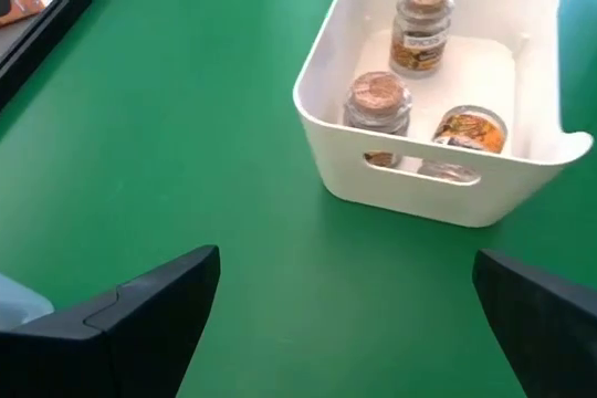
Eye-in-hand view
### Estimate the sideways and vertical offset of the white bin at column 499, row 73 from the gripper's line of sight.
right: 13.6 cm / up: 5.5 cm

### To reach the small spice jar at column 422, row 21, how far do I go left or right, up or down, forward or back?
right: 6.5 cm / up: 8.9 cm / forward: 17.9 cm

### What's the approach distance from the fingertips to the white bin at column 499, row 73?
about 20.4 cm

